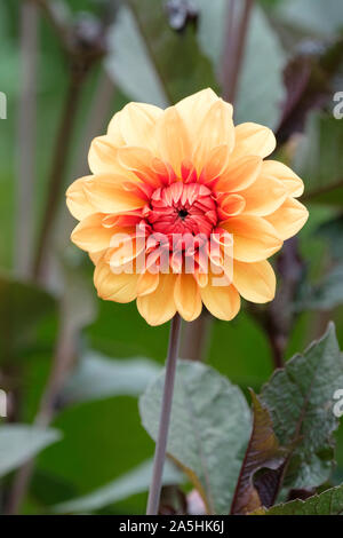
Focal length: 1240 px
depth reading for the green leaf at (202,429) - 25.4 inches
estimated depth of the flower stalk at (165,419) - 20.4 inches
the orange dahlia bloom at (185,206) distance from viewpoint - 19.9 inches
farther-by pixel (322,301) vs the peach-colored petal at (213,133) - 11.8 inches
